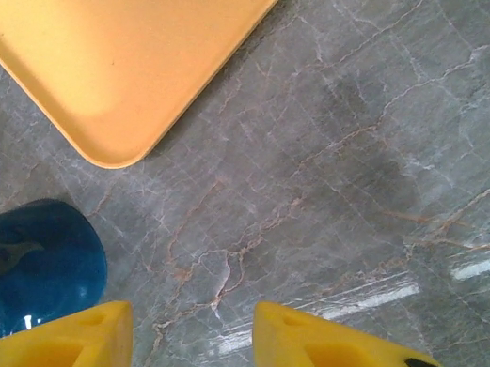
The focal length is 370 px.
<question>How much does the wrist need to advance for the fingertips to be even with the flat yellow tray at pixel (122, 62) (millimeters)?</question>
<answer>Approx. 157 millimeters.</answer>
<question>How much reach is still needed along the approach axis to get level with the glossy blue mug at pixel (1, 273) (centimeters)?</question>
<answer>8.1 centimeters.</answer>
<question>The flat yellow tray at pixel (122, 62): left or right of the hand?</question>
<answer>Left, judging by the image.</answer>
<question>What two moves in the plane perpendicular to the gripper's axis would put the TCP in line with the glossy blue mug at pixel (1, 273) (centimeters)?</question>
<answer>The gripper should go 10.0 centimeters to the left and 5.4 centimeters down.</answer>
